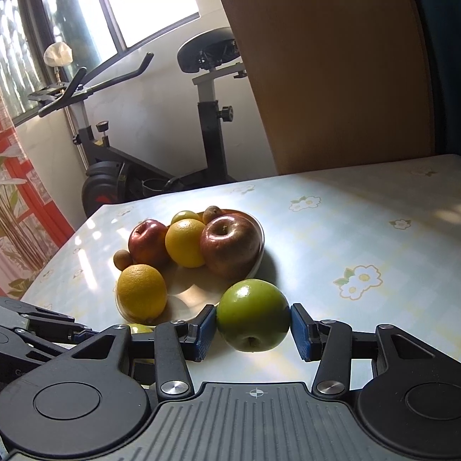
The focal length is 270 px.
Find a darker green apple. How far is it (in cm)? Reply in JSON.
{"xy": [253, 314], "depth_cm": 12.4}
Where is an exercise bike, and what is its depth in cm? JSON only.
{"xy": [212, 137], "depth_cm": 81.5}
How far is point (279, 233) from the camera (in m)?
0.335
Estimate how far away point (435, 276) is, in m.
0.207
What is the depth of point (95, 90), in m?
0.861
